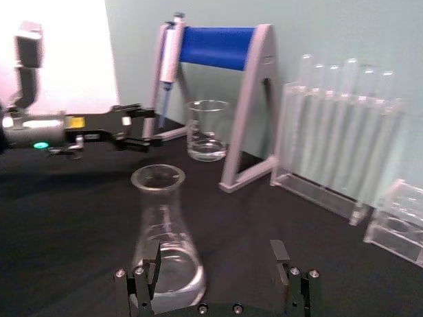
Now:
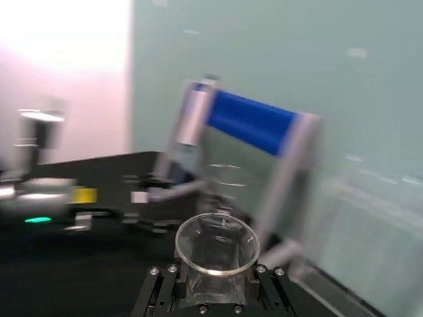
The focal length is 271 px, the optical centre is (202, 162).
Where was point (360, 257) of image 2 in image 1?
[328, 153]
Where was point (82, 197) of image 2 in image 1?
[76, 121]
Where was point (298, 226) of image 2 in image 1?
[274, 139]
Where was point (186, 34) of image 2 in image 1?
out of view
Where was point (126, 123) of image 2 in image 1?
[115, 92]
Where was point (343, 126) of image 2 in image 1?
[300, 37]
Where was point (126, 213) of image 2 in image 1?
[115, 131]
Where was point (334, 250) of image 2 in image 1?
[307, 154]
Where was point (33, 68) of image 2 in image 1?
hidden
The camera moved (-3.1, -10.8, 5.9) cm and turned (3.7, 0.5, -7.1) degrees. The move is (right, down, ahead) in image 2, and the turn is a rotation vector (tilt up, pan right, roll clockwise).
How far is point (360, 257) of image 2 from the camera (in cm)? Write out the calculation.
Match in image 1: (328, 153)
Lens distortion: small
Corrected for the turn = (328, 153) rotated by (-3.7, -0.5, 7.1) degrees = (324, 186)
Shift in y = 186 - 257 = -71 px
Pixels from centre = 186 - 162 = 24 px
Depth = (focal length * move down - pixels from centre * move ahead) / shift = (271 * (-10.8) - 24 * 5.9) / (-71) = (-2926.8 - 141.6) / (-71) = -3068.4 / (-71) = 43.2 cm
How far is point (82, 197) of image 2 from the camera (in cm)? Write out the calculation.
Match in image 1: (76, 121)
Lens distortion: small
Corrected for the turn = (76, 121) rotated by (-3.7, -0.5, 7.1) degrees = (79, 123)
Shift in y = 123 - 197 = -74 px
Pixels from centre = 123 - 162 = -39 px
Depth = (focal length * move down - pixels from centre * move ahead) / shift = (271 * (-10.8) - (-39) * 5.9) / (-74) = (-2926.8 - (-230.1)) / (-74) = -2696.7 / (-74) = 36.4 cm
